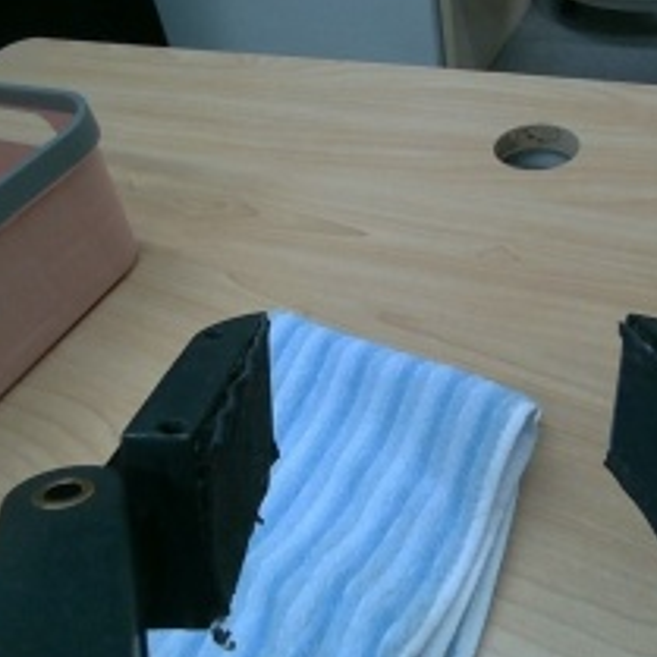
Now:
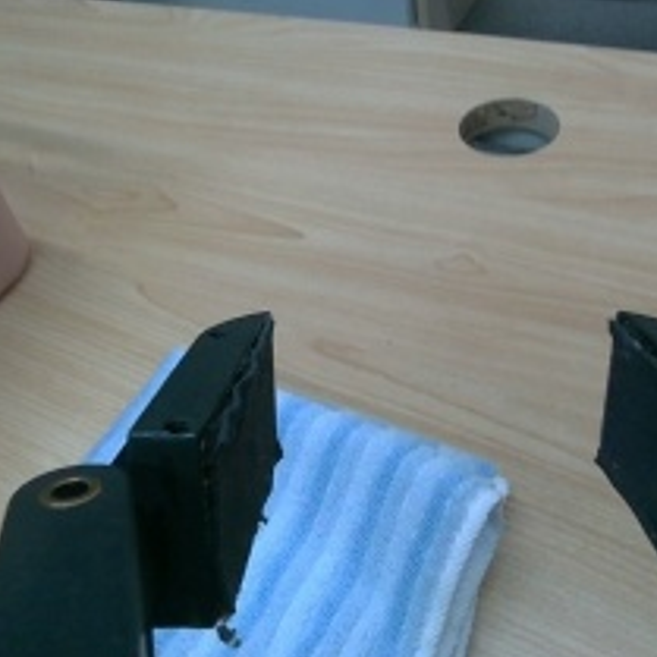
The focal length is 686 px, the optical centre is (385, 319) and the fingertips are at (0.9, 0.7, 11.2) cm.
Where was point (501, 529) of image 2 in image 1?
[534, 440]
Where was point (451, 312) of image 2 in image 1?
[491, 290]
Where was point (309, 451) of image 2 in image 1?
[381, 388]
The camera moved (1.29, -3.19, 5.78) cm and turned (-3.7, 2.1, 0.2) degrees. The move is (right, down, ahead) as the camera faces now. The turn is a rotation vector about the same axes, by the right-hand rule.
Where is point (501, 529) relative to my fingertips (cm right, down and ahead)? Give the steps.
In image 1: (534, 440)
Lens distortion: small
Corrected for the turn = (534, 440) rotated by (3.7, -2.1, -0.2) degrees = (507, 394)
Parallax in y = 394 - 529 = -135 px
Pixels from centre = 394 - 319 = 75 px
Depth = (focal length * move down - pixels from centre * move ahead) / parallax = (686 * (-3.19) - 75 * 5.78) / (-135) = (-2188.34 - 433.5) / (-135) = -2621.84 / (-135) = 19.4 cm
Right of the camera = (x - centre x) * depth / focal length = (501 - 385) * 19.4 / 686 = 3.3 cm
Down from the camera = (y - centre y) * depth / focal length = (529 - 319) * 19.4 / 686 = 5.9 cm
From the fingertips = (right, down, depth) - fingertips = (3.3, 5.9, 19.4) - (0.9, 0.7, 11.2) = (2.4, 5.2, 8.2) cm
Between the fingers? no
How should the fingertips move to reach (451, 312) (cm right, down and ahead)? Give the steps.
In image 1: (491, 290)
Lens distortion: small
Corrected for the turn = (491, 290) rotated by (3.7, -2.1, -0.2) degrees = (466, 245)
Parallax in y = 245 - 312 = -67 px
Pixels from centre = 245 - 319 = -74 px
Depth = (focal length * move down - pixels from centre * move ahead) / parallax = (686 * (-3.19) - (-74) * 5.78) / (-67) = (-2188.34 - (-427.72)) / (-67) = -1760.62 / (-67) = 26.3 cm
Right of the camera = (x - centre x) * depth / focal length = (451 - 385) * 26.3 / 686 = 2.5 cm
Down from the camera = (y - centre y) * depth / focal length = (312 - 319) * 26.3 / 686 = -0.3 cm
From the fingertips = (right, down, depth) - fingertips = (2.5, -0.3, 26.3) - (0.9, 0.7, 11.2) = (1.6, -1.0, 15.1) cm
Between the fingers? no
